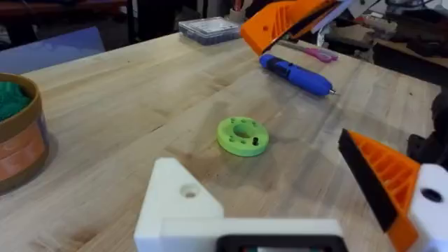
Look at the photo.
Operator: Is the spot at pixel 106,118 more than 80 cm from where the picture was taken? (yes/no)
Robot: no
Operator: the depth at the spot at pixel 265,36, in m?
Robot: 0.295 m
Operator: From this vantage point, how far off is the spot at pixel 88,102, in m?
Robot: 0.471 m
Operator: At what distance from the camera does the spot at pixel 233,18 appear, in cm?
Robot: 93.6 cm
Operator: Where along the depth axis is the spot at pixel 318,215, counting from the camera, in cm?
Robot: 34.2 cm
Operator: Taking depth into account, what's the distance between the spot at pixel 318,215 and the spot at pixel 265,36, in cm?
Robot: 24.2 cm
